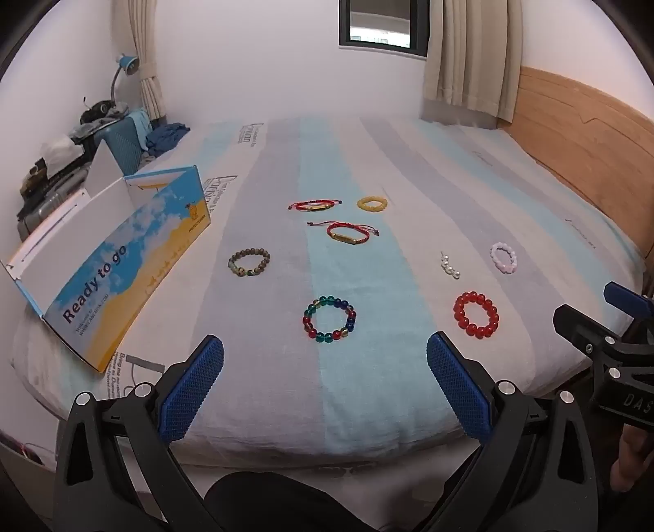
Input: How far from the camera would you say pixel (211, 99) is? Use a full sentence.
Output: Measured from the camera, pixel (211, 99) is 100.2 cm away.
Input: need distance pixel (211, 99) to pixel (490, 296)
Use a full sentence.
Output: Pixel (211, 99) and pixel (490, 296) sit about 143.3 cm from each other.
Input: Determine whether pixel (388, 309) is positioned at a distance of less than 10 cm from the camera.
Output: No
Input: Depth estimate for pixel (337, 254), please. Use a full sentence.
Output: Seen from the camera, pixel (337, 254) lies at a depth of 38.1 cm.
